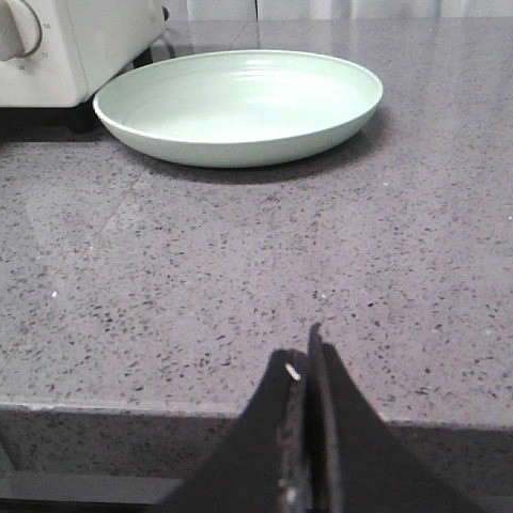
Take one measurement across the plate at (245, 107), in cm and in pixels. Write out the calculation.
True size ~ 17.4 cm
Edge pixels: (94, 109), (374, 109)
Size in pixels = 374 - 94 = 280 px
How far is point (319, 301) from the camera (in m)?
0.217
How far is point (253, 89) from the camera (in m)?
0.429
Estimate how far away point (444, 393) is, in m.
0.176
